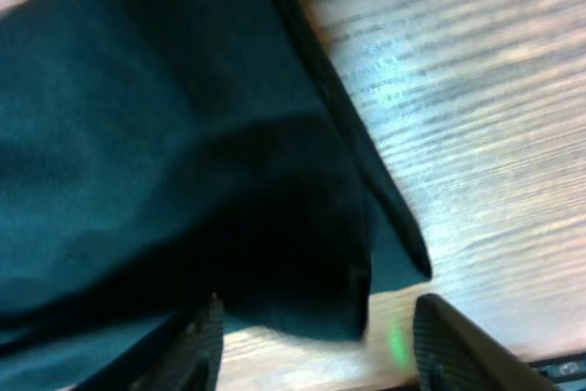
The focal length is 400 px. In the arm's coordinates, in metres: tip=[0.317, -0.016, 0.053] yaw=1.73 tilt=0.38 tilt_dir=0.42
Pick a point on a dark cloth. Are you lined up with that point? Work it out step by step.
Dark cloth: at (157, 175)
Going straight down, the gripper lands at: (301, 160)
Error right in the picture ≈ -0.046 m
Error up in the picture ≈ -0.001 m
Picture right, in the arm's axes = (cos(yaw), sin(yaw)) = (cos(1.73), sin(1.73)) = (-0.159, 0.987)
Picture up, in the arm's axes = (-sin(yaw), cos(yaw)) = (-0.987, -0.159)
Move = error right × picture right + error up × picture up = -0.046 × (-0.159, 0.987) + (-0.001) × (-0.987, -0.159) = (0.008, -0.045) m
Goal = tip + move = (0.317, -0.016) + (0.008, -0.045) = (0.325, -0.061) m
Length of the move = √(0.008² + (-0.045)²) = 0.046 m
Lined up (within 0.02 m)? 0.046 ≥ 0.02, so no
